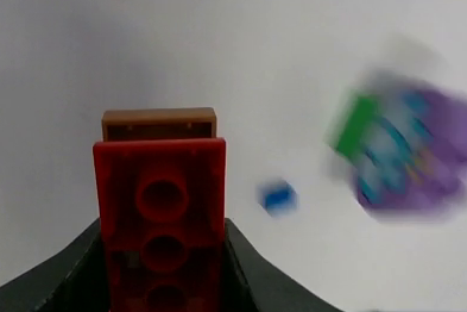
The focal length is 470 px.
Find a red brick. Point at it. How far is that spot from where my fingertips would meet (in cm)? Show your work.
Where the fingertips would meet: pixel (166, 223), depth ≈ 14.9 cm
Red brick: pixel (161, 225), depth ≈ 11.8 cm
Forward = object depth - fingertip depth = 11.8 - 14.9 = -3.1 cm
Right of the fingertips ≈ 0.0 cm
Down from the fingertips ≈ -0.3 cm
Distance = √(forward² + right² + down²) = √((-3.1)² + 0.0² + (-0.3)²) = 3.1 cm
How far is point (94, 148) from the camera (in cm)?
10.8
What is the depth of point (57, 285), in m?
0.089
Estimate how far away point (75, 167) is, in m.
0.185
